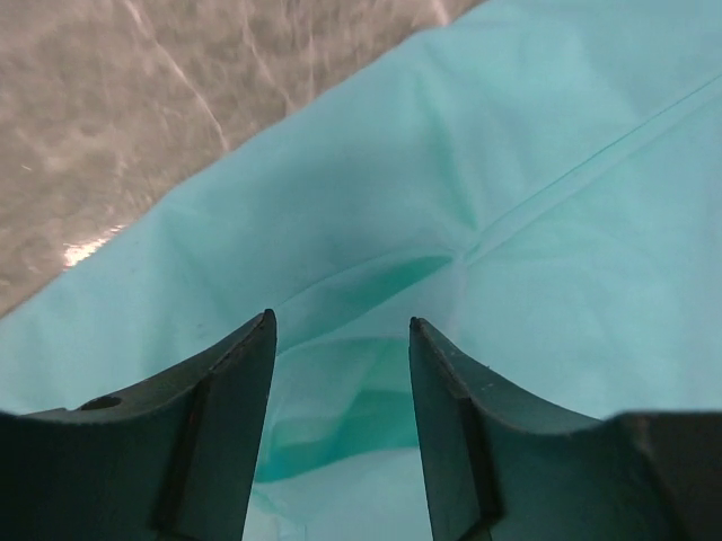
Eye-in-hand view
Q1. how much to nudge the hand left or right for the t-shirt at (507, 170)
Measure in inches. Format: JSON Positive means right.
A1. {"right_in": 3.2}

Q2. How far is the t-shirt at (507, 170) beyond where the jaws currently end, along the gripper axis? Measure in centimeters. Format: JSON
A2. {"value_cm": 10.4}

